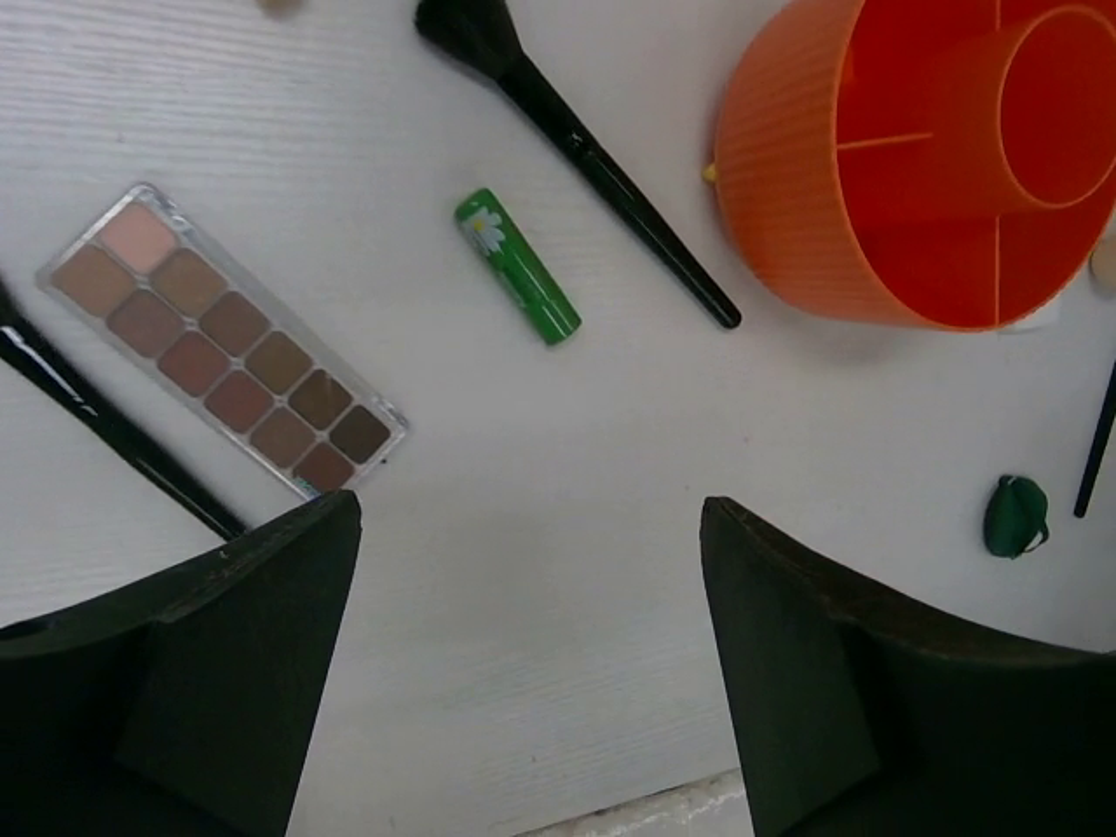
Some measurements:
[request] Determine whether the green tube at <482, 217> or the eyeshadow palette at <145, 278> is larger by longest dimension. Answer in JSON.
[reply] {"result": "eyeshadow palette"}
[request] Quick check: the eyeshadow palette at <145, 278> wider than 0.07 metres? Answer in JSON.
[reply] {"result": false}
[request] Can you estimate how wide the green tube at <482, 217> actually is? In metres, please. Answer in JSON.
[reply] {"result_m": 0.017}
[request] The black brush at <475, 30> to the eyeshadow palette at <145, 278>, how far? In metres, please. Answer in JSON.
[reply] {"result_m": 0.150}
